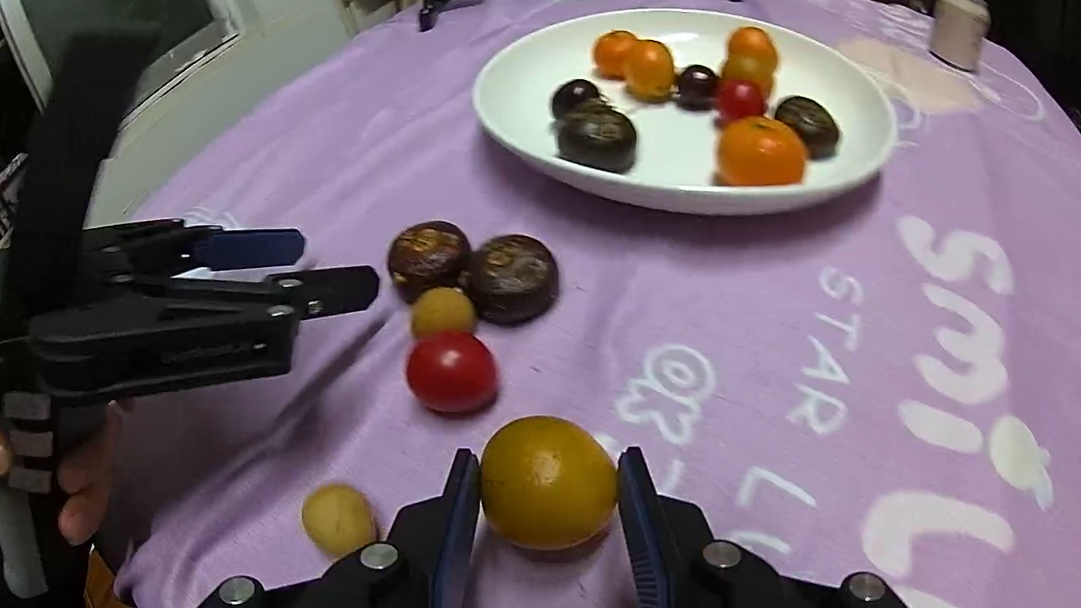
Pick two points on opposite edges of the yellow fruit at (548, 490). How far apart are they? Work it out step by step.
Physical size ≈ 3.4 cm
Edge pixels: (548, 417), (548, 550)
Size in pixels = 550 − 417 = 133 px
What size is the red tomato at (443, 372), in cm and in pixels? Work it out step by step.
Physical size ≈ 3.2 cm
Edge pixels: (406, 372), (497, 372)
Size in pixels = 497 − 406 = 91 px
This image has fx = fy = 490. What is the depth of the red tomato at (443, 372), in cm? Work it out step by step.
Distance = focal length × physical size ÷ size in pixels = 490 × 3.2 ÷ 91 = 17.2 cm
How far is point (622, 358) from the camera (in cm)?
18.2
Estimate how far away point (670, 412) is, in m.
0.166
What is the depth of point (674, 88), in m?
0.272
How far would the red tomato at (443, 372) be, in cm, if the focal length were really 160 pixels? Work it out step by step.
Distance = focal length × physical size ÷ size in pixels = 160 × 3.2 ÷ 91 = 5.6 cm
